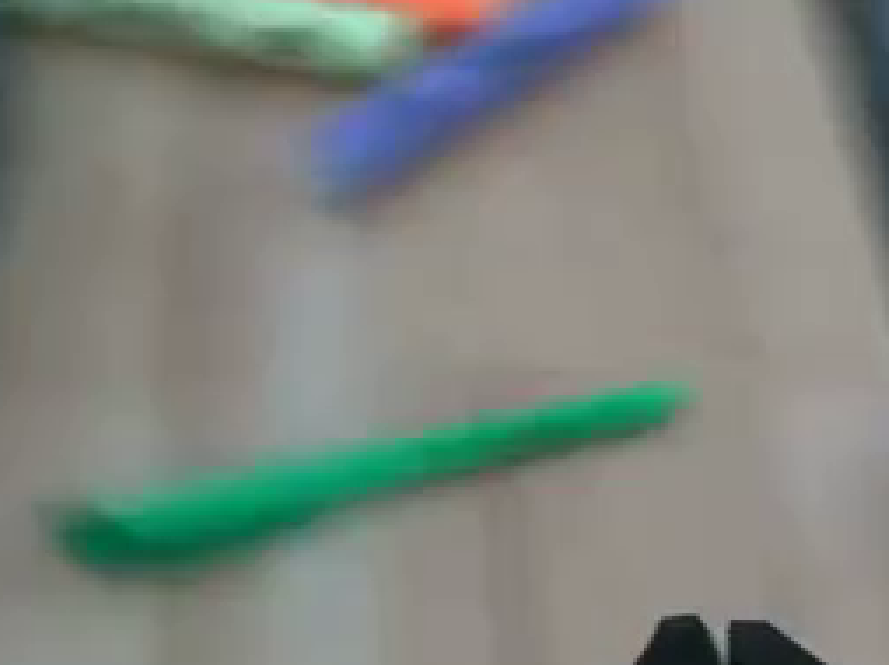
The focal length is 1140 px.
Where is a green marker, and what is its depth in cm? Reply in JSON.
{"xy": [365, 477], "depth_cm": 23.6}
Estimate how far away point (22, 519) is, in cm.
22.5
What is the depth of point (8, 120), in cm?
26.3
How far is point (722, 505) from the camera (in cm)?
25.5
